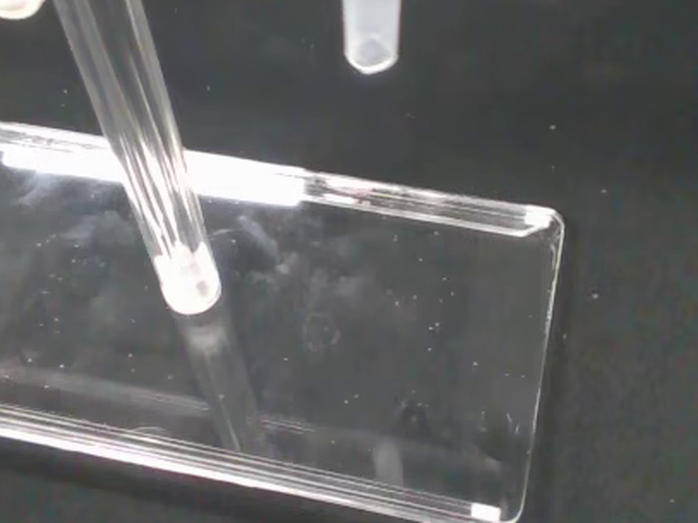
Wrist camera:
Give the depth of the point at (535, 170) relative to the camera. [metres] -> It's about 0.321 m away.
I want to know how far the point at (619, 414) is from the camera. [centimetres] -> Maybe 27.6 cm.
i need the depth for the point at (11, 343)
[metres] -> The camera is 0.295 m from the point at (11, 343).
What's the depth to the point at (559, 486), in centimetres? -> The point at (559, 486) sits about 26.7 cm away.
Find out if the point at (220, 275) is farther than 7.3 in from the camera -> yes
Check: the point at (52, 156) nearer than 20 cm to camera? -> no
